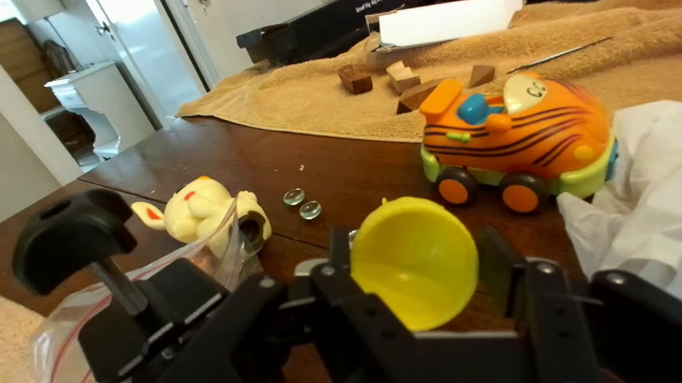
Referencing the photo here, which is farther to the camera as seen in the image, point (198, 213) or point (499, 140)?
point (198, 213)

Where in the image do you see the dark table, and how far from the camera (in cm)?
(229, 149), 50.3 cm

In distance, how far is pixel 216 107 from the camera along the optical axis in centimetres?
66.9

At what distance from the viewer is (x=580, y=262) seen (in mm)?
189

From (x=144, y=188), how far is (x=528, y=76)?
0.43 m

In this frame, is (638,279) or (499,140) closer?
(638,279)

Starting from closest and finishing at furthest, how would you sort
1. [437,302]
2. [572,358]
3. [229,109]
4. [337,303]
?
[572,358], [337,303], [437,302], [229,109]

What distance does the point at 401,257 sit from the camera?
0.544 feet

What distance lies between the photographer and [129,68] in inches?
103.22

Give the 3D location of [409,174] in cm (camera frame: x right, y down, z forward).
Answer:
(5.7, -1.4, 32.7)

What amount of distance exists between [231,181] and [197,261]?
218mm

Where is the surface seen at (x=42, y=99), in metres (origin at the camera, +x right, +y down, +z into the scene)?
(-2.277, -0.701, 3.015)

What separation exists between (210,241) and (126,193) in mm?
336

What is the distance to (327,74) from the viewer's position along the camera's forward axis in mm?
601

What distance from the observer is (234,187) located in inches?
15.99

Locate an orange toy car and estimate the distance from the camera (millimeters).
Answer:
(519, 133), 235 millimeters

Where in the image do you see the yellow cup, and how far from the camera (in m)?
(410, 274), 0.166 m

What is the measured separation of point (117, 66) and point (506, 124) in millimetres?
3270

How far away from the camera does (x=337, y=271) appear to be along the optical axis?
0.405 feet

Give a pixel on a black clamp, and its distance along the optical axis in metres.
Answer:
(112, 337), 0.156 metres

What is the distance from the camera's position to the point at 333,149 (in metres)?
0.41
